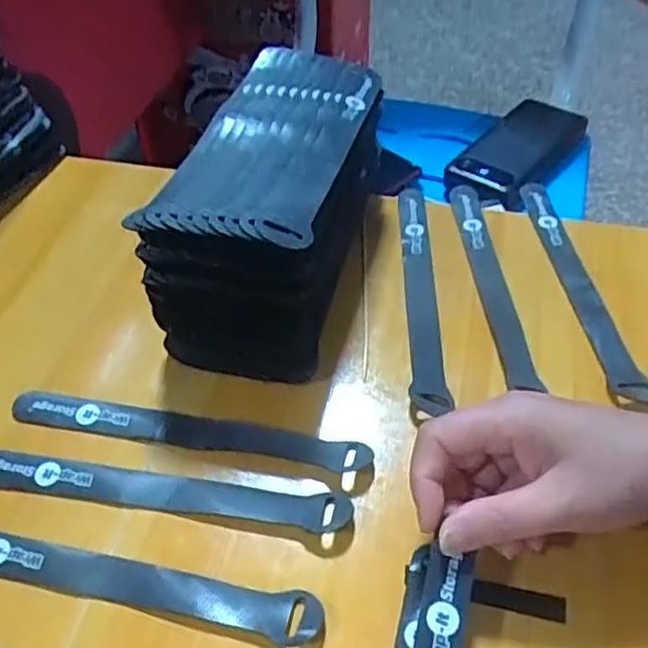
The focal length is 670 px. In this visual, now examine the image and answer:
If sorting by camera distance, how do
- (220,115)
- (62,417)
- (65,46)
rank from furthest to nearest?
(65,46) → (220,115) → (62,417)

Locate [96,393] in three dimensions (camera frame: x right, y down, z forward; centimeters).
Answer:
(-13.7, 4.2, 40.1)

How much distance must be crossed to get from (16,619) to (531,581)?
0.237 metres

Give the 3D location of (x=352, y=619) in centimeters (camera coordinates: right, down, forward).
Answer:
(1.3, 13.2, 29.9)

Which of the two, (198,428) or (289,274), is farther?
(198,428)

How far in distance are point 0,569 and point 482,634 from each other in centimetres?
22.9

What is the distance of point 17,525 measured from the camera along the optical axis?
0.339 m

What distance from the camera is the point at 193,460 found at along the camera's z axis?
354 millimetres

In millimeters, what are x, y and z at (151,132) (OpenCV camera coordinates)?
(-372, -414, 1446)

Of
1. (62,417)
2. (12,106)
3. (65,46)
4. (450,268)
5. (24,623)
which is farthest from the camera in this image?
(65,46)

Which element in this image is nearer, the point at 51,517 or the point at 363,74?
the point at 51,517

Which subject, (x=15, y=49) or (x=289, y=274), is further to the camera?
(x=15, y=49)

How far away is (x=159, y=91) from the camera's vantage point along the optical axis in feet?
4.400

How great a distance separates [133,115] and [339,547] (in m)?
1.259

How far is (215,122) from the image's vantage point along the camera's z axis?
431mm

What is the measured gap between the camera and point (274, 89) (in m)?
0.457

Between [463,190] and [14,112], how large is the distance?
0.379 m

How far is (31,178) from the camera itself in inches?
22.75

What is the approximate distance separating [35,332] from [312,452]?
0.203 metres

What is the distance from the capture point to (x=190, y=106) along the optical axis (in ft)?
5.255

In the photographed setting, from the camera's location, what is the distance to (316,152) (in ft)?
1.238

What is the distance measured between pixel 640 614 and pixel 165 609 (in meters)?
0.211

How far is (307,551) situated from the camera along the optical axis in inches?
12.57
